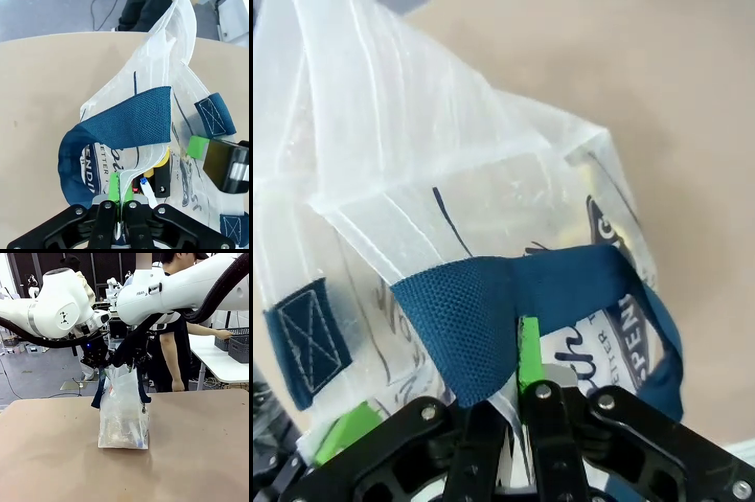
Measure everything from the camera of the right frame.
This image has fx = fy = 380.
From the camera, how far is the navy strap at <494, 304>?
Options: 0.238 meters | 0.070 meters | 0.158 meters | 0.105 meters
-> 0.105 meters
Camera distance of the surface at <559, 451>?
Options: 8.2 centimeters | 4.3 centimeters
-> 8.2 centimeters
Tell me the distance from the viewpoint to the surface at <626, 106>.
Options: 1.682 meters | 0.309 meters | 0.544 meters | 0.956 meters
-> 0.309 meters
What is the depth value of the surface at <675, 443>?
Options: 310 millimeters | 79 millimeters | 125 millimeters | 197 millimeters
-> 79 millimeters
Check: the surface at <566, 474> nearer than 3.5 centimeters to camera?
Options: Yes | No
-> No
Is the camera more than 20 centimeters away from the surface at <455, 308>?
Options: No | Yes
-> No
